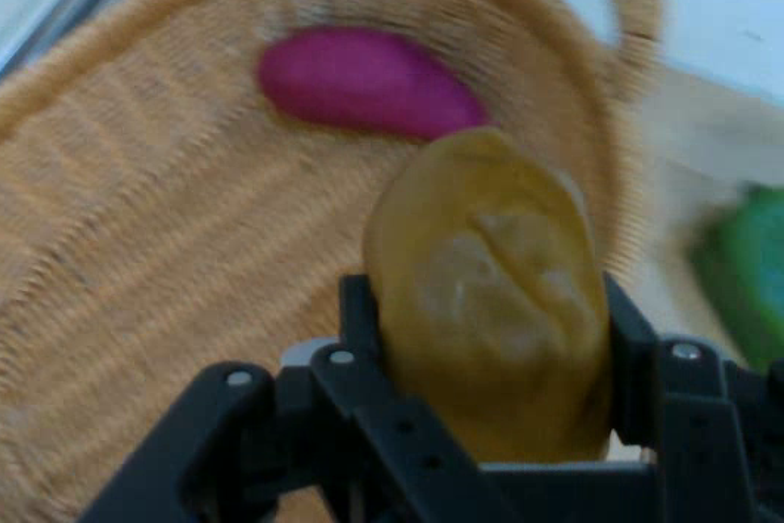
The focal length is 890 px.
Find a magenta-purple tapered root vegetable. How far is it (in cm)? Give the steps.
Pixel: (349, 79)
Edges: (260, 65), (470, 93)
Span in pixels = sqrt((470 - 260)**2 + (93 - 65)**2) = 212 px
Physical span ~ 9.9 cm
Distance = focal length * physical span / span in pixels = 890 * 9.9 / 212 = 41.6 cm
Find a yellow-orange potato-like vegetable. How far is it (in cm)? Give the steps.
Pixel: (483, 271)
Edges: (381, 326), (601, 279)
Span in pixels = sqrt((601 - 381)**2 + (326 - 279)**2) = 225 px
Physical span ~ 3.9 cm
Distance = focal length * physical span / span in pixels = 890 * 3.9 / 225 = 15.4 cm
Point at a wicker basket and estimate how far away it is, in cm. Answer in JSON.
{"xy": [120, 228], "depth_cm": 44.7}
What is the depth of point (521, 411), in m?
0.148
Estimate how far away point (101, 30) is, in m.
0.415
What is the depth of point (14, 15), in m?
0.511
